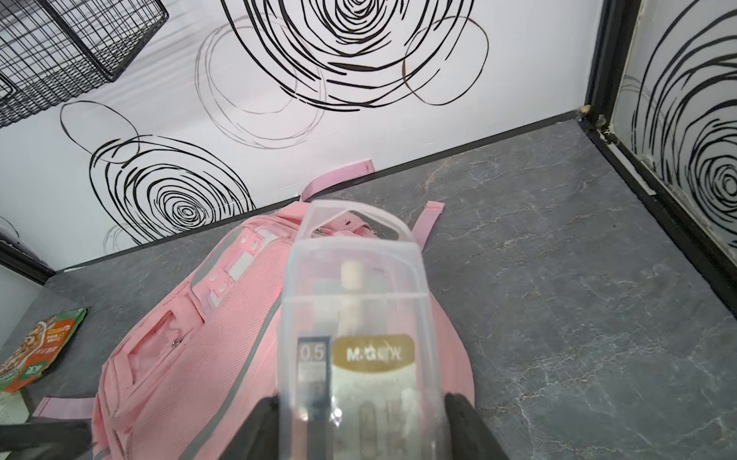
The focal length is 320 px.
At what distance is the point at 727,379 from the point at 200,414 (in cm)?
43.1

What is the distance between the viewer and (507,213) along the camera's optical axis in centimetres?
42.6

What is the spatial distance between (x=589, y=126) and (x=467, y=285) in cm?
30.8

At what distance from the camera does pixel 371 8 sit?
420 millimetres

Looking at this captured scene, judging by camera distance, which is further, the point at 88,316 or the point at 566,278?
the point at 88,316

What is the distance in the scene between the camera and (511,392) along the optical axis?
30.7 cm

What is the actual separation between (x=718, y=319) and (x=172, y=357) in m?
0.516

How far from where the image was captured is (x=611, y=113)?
0.497 metres

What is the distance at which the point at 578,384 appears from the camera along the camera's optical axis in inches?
11.59

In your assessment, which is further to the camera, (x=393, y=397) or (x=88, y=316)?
(x=88, y=316)

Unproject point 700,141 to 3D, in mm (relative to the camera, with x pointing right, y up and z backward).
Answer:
(365, 91, -361)

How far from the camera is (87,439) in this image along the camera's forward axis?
171mm

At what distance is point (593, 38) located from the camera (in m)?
0.447

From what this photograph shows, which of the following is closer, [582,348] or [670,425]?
[670,425]

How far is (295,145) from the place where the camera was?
1.840 feet

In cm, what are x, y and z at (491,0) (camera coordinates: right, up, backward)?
(15.8, 27.6, -41.5)

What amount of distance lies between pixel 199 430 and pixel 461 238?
13.40 inches

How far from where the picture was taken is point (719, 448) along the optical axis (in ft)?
0.804

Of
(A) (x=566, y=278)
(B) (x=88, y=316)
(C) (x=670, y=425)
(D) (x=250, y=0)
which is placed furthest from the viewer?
(B) (x=88, y=316)

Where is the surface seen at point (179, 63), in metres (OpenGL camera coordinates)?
(-0.276, 0.229, -0.463)

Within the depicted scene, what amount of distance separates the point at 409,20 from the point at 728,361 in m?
0.464

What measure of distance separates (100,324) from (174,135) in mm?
344

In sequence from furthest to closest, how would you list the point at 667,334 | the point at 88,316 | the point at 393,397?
the point at 88,316, the point at 667,334, the point at 393,397
